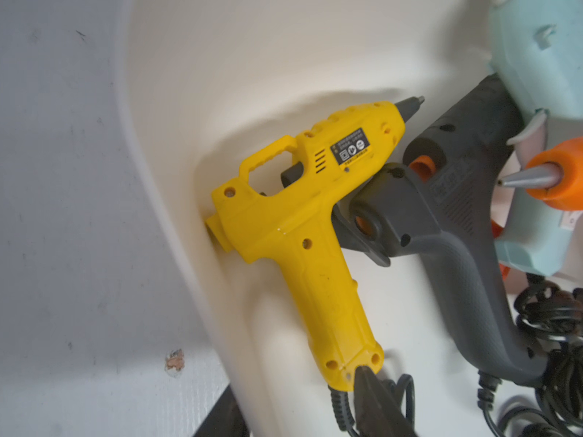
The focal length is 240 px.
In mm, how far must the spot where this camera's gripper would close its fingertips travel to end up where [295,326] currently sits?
45

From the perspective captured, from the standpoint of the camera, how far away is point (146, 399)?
0.375 feet

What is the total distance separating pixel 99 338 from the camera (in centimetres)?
11.0

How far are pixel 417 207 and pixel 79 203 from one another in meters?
0.161

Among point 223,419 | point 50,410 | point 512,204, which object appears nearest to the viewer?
point 223,419

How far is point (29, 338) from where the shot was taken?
102 millimetres

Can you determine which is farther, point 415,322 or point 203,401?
point 415,322

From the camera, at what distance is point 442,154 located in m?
0.127

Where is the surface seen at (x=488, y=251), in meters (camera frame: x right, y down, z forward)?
(0.105, 0.017, 0.136)

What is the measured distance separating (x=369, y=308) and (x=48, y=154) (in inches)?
7.21

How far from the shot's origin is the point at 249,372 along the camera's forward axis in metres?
0.101

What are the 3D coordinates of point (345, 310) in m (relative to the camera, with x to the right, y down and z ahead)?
(0.023, 0.037, 0.106)

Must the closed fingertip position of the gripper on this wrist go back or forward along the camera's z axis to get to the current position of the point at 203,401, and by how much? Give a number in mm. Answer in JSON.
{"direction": "forward", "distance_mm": 28}

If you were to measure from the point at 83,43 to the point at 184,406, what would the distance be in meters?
0.176

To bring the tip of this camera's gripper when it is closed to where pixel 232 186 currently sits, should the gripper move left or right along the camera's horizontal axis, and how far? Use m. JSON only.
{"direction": "left", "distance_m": 0.020}

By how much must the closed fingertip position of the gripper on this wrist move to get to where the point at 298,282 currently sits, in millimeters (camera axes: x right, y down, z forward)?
(8, -27, 10)

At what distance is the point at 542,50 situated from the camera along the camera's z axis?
0.121 metres

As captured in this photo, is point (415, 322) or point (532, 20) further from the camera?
point (415, 322)

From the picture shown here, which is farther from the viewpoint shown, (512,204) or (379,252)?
(512,204)

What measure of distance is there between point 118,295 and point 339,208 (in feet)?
0.378

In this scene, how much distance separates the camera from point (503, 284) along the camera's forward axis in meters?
0.143

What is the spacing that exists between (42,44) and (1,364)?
5.40 inches

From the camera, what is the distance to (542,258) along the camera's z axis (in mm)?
136

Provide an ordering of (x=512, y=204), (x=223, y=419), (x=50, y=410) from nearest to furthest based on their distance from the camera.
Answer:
1. (x=223, y=419)
2. (x=50, y=410)
3. (x=512, y=204)

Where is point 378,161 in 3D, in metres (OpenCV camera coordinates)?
(0.041, -0.025, 0.118)

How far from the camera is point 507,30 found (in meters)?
0.124
